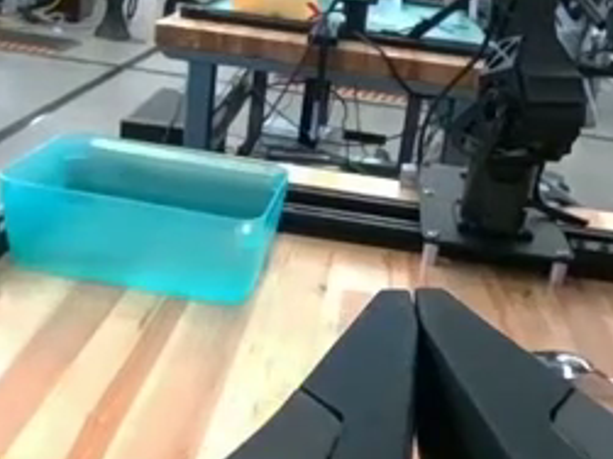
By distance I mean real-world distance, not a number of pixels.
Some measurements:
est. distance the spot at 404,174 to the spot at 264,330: 33 cm
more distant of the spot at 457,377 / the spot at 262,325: the spot at 262,325
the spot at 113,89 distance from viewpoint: 427 cm
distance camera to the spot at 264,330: 52 cm
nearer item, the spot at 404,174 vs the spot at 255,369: the spot at 255,369
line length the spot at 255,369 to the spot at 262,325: 5 cm
